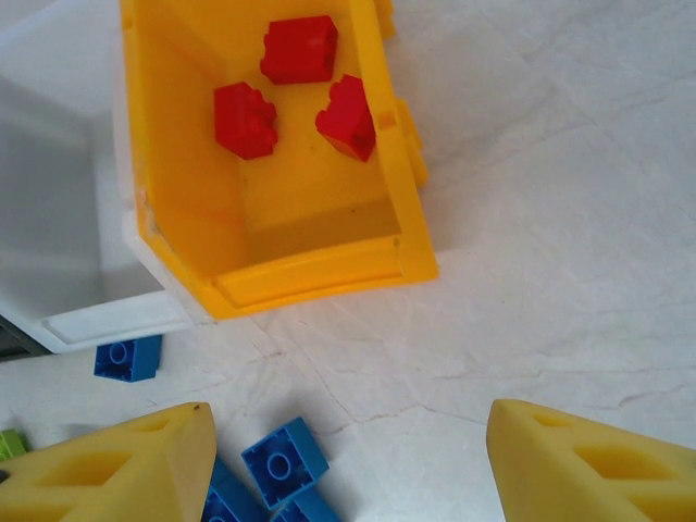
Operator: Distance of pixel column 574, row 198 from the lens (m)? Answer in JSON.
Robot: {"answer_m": 0.203}
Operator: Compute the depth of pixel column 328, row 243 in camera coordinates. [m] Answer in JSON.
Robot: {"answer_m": 0.241}
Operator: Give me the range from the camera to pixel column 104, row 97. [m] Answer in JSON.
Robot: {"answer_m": 0.292}
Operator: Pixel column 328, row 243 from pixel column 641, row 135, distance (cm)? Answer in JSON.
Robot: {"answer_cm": 16.0}
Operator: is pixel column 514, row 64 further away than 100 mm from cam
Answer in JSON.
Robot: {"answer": true}
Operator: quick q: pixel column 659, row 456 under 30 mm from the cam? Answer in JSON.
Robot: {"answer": false}
